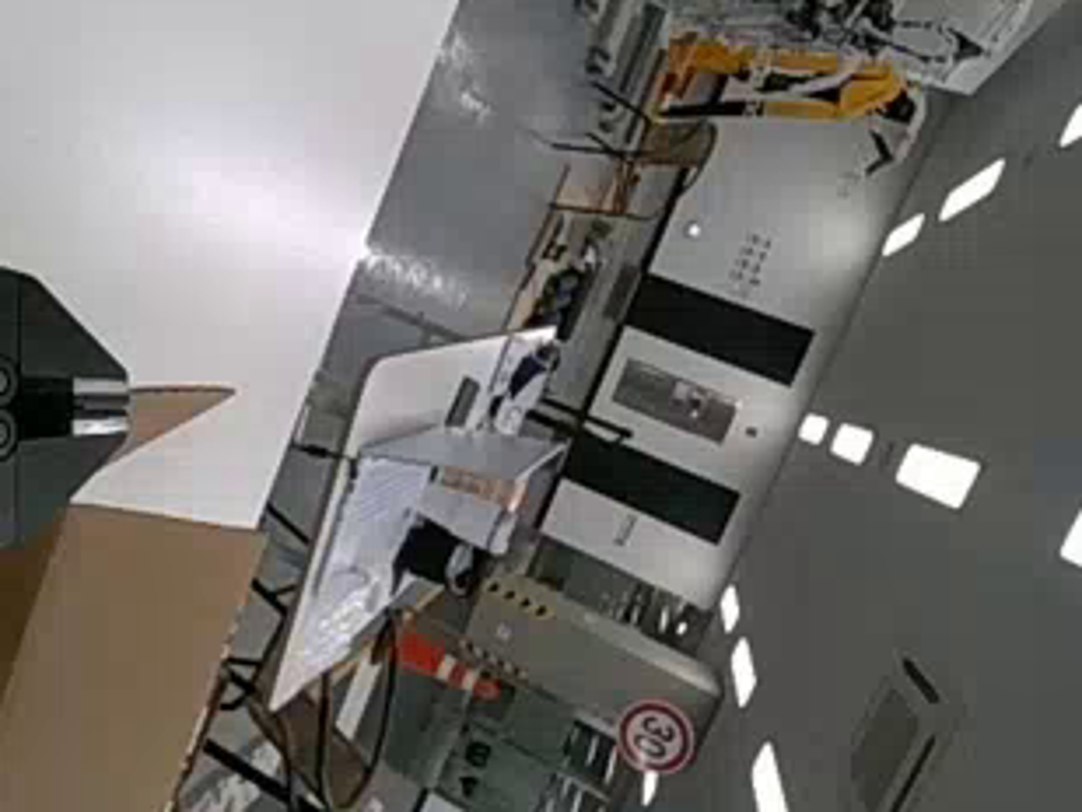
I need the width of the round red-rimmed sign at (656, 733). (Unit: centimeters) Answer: About 41.3 cm
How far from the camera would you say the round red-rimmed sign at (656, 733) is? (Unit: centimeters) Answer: About 459.1 cm
